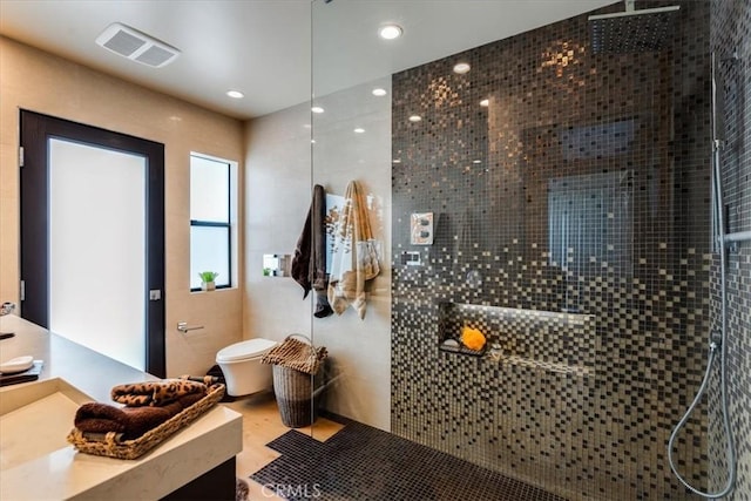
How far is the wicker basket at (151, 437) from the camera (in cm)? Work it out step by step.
Edges: (67, 440), (223, 392)
Physical size: about 32.5 cm
Size in pixels = sqrt((223 - 67)^2 + (440 - 392)^2) = 163 px
Focal length: about 350 px
Distance from the camera = focal length * physical size / size in pixels = 350 * 32.5 / 163 = 69.8 cm
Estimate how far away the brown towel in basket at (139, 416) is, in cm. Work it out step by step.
Edges: (76, 412), (198, 402)
Physical size: about 25.6 cm
Size in pixels = sqrt((198 - 76)^2 + (412 - 402)^2) = 122 px
Distance from the camera = focal length * physical size / size in pixels = 350 * 25.6 / 122 = 73.4 cm
